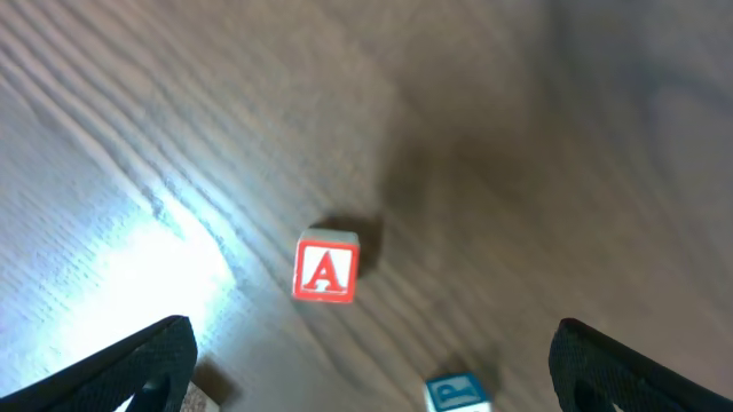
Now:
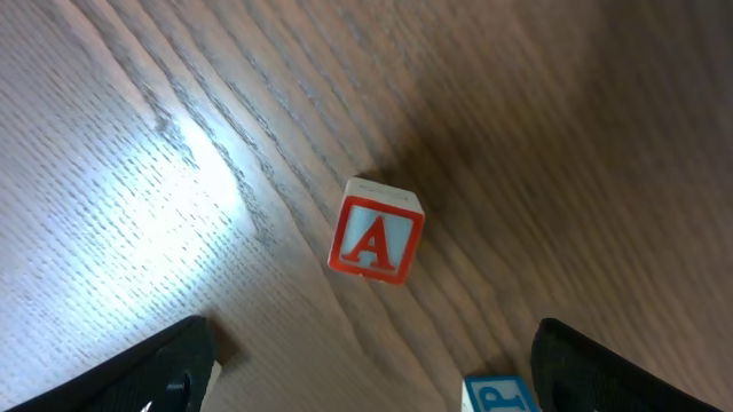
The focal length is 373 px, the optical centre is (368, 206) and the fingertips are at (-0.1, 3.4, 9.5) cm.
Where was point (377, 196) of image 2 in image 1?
[324, 237]
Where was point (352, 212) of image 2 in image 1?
[306, 251]
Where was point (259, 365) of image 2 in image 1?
[251, 400]
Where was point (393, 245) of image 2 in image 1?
[340, 272]
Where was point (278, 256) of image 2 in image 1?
[257, 300]
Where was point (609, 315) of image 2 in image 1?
[527, 307]
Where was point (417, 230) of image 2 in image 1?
[355, 257]
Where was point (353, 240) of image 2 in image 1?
[310, 273]
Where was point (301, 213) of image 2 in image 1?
[271, 262]
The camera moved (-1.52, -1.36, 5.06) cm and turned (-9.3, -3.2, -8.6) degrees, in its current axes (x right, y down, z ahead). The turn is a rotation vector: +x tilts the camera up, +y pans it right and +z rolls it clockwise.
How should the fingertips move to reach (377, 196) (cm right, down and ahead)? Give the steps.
Same point in image 1: (324, 237)
Lens distortion: small
Corrected for the turn = (324, 237) rotated by (9.3, 3.2, 8.6) degrees = (345, 171)
Shift in x = 345 - 377 = -32 px
Pixels from centre = 345 - 368 = -23 px
Depth = (focal length * move right - pixels from centre * move ahead) / shift = (373 * (-1.52) - (-23) * 5.06) / (-32) = (-566.96 - (-116.38)) / (-32) = -450.58 / (-32) = 14.1 cm
Right of the camera = (x - centre x) * depth / focal length = (377 - 368) * 14.1 / 373 = 0.3 cm
Down from the camera = (y - centre y) * depth / focal length = (196 - 206) * 14.1 / 373 = -0.4 cm
From the fingertips = (right, down, depth) - fingertips = (0.3, -0.4, 14.1) - (-0.1, 3.4, 9.5) = (0.4, -3.8, 4.6) cm
Would closing now pinch that exact spot? no
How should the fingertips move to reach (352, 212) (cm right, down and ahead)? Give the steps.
Same point in image 1: (306, 251)
Lens distortion: small
Corrected for the turn = (306, 251) rotated by (9.3, 3.2, 8.6) degrees = (326, 182)
Shift in y = 182 - 212 = -30 px
Pixels from centre = 182 - 206 = -24 px
Depth = (focal length * move down - pixels from centre * move ahead) / shift = (373 * (-1.36) - (-24) * 5.06) / (-30) = (-507.28 - (-121.44)) / (-30) = -385.84 / (-30) = 12.9 cm
Right of the camera = (x - centre x) * depth / focal length = (352 - 368) * 12.9 / 373 = -0.6 cm
Down from the camera = (y - centre y) * depth / focal length = (212 - 206) * 12.9 / 373 = 0.2 cm
From the fingertips = (right, down, depth) - fingertips = (-0.6, 0.2, 12.9) - (-0.1, 3.4, 9.5) = (-0.5, -3.2, 3.4) cm
Would closing now pinch that exact spot? no
